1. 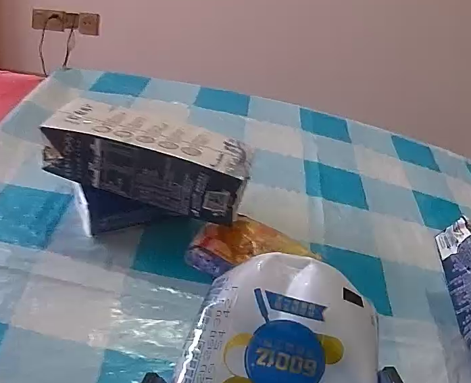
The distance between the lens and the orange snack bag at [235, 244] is 9.9 in.
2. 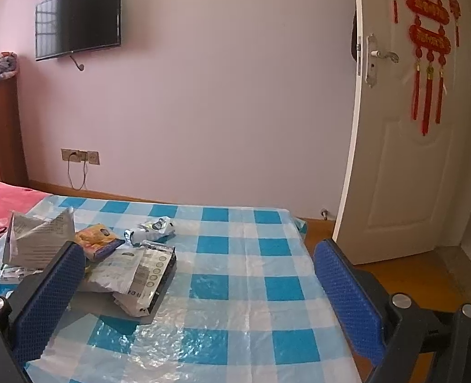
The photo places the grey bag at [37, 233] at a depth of 12.7 in.
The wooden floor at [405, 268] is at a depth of 51.9 in.
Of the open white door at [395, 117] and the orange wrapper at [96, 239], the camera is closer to the orange wrapper.
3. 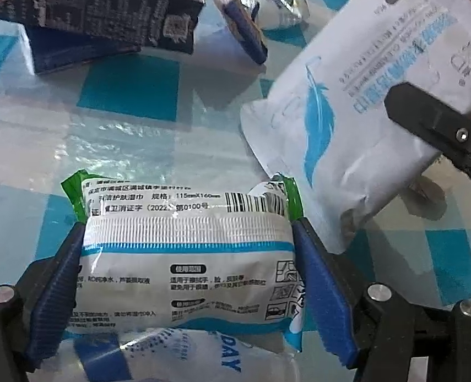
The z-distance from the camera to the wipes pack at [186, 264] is 4.0 in.
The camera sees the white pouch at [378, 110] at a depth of 5.3 in.
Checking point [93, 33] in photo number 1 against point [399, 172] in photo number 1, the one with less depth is point [399, 172] in photo number 1.
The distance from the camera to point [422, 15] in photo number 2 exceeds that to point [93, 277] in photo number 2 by 20.8 in.
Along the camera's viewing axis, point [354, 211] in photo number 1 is 13.0 in out.
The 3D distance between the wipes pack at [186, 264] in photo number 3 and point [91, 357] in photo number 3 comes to 1.9 in.
